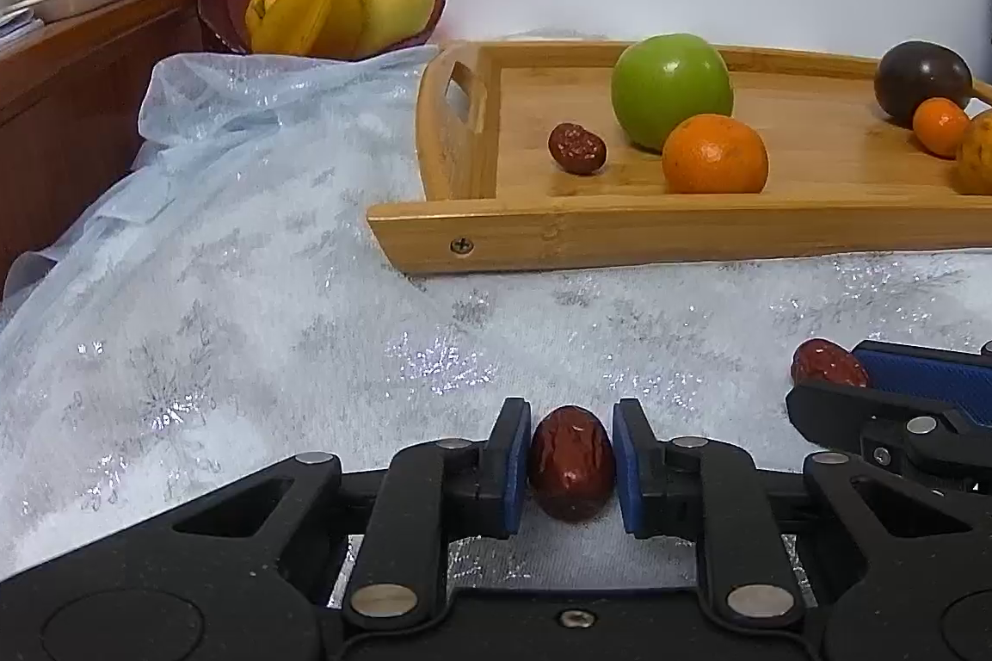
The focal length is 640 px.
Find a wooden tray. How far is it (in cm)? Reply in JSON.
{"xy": [490, 95], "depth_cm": 36.2}
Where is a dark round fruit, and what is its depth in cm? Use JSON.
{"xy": [915, 72], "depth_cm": 33.6}
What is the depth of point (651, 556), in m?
0.141
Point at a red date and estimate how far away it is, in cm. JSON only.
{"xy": [571, 468], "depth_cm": 12.4}
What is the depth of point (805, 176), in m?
0.291
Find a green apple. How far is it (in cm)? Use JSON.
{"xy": [667, 80], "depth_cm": 28.1}
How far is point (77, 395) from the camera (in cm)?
17.5
